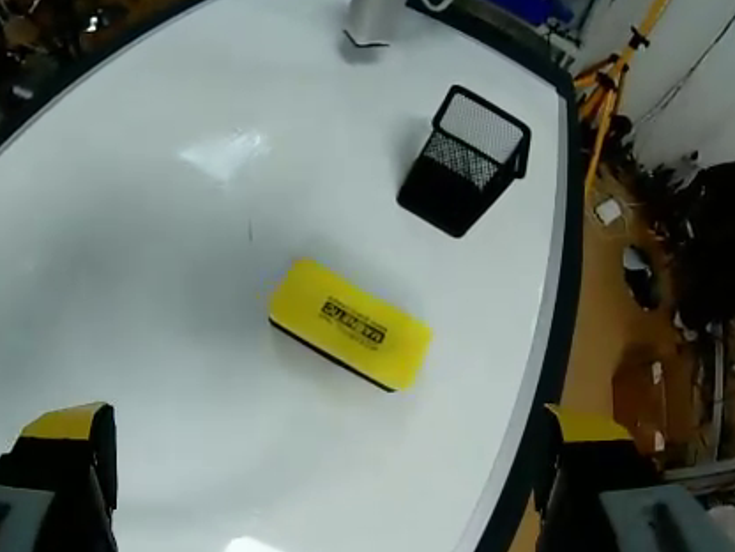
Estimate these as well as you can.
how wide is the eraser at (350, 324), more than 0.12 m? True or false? false
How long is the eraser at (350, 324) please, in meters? It measures roughly 0.111 m.
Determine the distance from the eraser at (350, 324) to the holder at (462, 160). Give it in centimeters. roughly 14.4 cm
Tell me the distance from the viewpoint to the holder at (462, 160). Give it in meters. 0.258 m or so.
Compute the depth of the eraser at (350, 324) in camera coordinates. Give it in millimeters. 243 mm, roughly.
